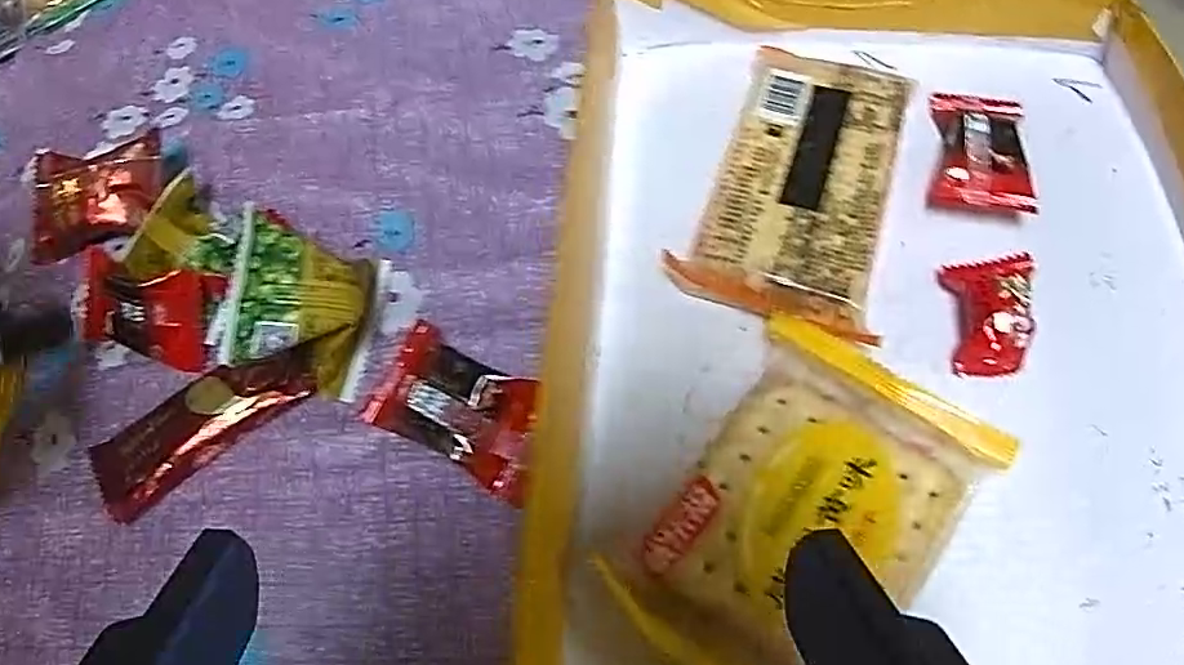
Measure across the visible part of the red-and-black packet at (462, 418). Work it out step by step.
Real span ≈ 3.0 cm
Endpoints: (442, 455), (491, 368)
Apparent span = √((491 − 442)² + (455 − 368)²) = 100 px
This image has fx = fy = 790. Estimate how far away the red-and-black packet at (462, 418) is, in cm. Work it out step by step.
Depth = focal length × real span / apparent span = 790 × 3.0 / 100 = 23.7 cm
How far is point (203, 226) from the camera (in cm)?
29.0
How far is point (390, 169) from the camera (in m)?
0.308
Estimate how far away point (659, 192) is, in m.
0.278
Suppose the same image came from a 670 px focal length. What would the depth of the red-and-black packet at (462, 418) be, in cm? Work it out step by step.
Depth = focal length × real span / apparent span = 670 × 3.0 / 100 = 20.1 cm
